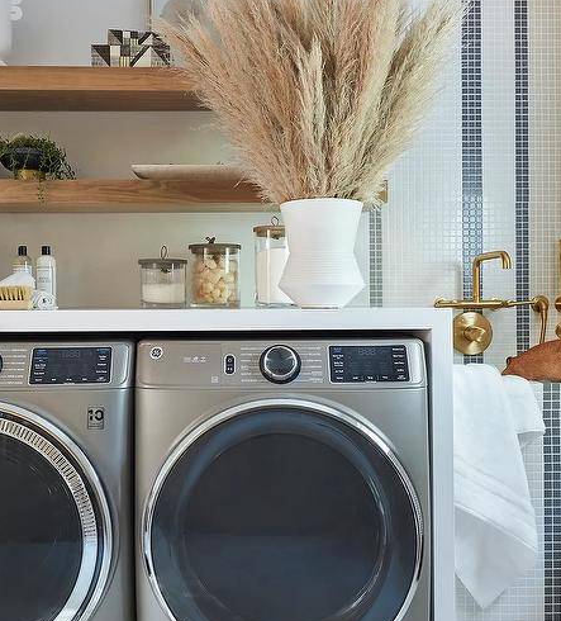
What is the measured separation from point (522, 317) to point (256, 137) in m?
1.30

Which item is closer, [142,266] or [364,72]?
[364,72]

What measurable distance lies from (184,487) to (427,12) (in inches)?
45.4

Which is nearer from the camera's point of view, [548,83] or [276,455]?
[276,455]

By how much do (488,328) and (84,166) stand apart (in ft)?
4.80

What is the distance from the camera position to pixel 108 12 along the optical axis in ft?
8.56

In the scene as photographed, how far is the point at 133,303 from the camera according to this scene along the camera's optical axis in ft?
8.55

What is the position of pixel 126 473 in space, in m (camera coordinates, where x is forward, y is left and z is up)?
(1.61, 0.33, -0.34)

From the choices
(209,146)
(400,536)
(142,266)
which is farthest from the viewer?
(209,146)

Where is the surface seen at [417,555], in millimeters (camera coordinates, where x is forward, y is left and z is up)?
(1583, -284, -508)

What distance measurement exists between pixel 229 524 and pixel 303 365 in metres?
0.36

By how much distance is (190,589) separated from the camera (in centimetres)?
159

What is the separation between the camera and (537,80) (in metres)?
2.66

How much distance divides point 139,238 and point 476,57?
4.26 feet

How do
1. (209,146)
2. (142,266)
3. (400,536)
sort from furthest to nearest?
(209,146) > (142,266) > (400,536)

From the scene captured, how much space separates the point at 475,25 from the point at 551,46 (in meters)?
0.27

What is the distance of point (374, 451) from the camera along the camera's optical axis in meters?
1.60

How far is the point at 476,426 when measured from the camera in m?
1.84

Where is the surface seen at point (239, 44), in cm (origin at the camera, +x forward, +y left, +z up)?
(173, 9, 59)

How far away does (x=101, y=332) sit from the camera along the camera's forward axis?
173 cm

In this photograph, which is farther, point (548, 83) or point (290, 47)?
point (548, 83)

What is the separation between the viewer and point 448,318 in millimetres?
1692

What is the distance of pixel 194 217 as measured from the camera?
2621 millimetres
